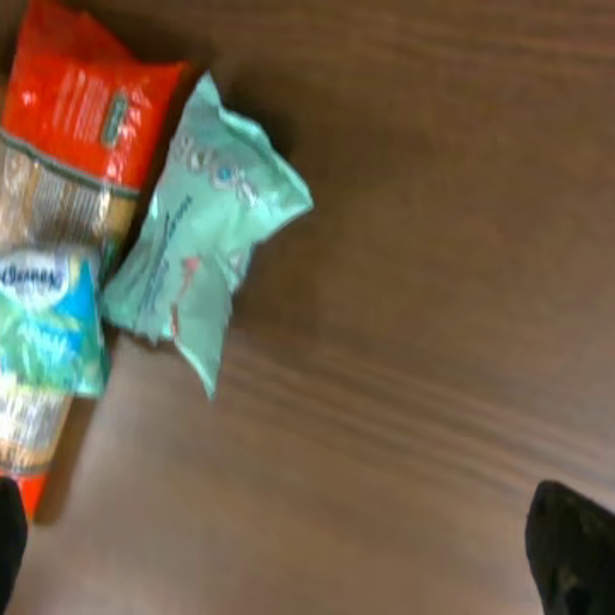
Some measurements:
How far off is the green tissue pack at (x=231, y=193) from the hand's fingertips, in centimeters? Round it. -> 16
